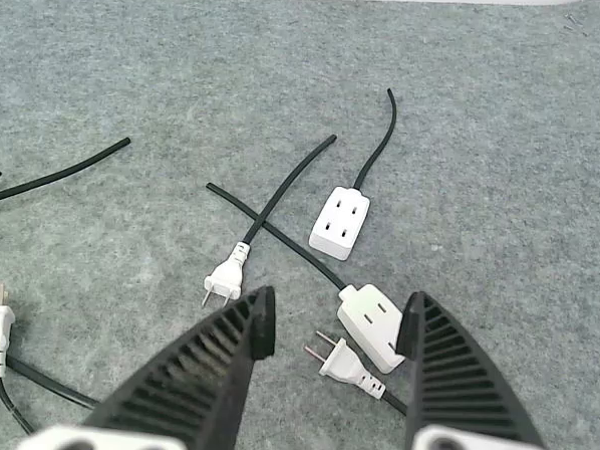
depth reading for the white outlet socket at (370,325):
274 mm.
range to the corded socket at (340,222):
308 mm.
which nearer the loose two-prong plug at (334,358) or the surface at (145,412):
The surface at (145,412).
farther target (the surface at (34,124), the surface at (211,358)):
The surface at (34,124).
